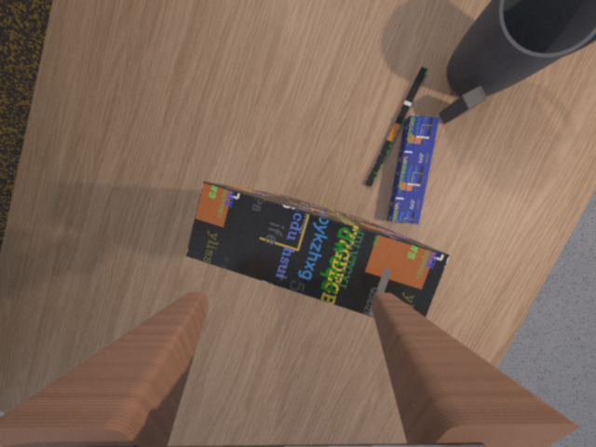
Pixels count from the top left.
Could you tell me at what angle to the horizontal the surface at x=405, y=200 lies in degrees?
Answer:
0 deg
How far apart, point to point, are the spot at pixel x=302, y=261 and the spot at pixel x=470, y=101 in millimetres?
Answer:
306 millimeters
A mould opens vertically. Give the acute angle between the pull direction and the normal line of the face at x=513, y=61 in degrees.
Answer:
90 deg
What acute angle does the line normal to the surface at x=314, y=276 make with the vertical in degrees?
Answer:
0 deg
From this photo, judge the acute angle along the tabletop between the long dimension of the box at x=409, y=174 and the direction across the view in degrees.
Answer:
82 deg
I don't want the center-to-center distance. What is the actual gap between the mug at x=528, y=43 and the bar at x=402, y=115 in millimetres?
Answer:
26 millimeters
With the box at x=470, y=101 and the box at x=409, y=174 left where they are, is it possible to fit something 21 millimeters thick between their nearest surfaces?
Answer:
no
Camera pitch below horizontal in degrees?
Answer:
82 deg
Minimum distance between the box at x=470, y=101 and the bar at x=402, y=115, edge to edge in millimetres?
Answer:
42 millimeters
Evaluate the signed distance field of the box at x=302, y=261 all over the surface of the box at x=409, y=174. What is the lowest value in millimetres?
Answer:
36 millimeters
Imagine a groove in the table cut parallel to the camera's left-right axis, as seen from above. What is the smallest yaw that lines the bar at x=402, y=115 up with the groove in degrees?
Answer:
66 deg
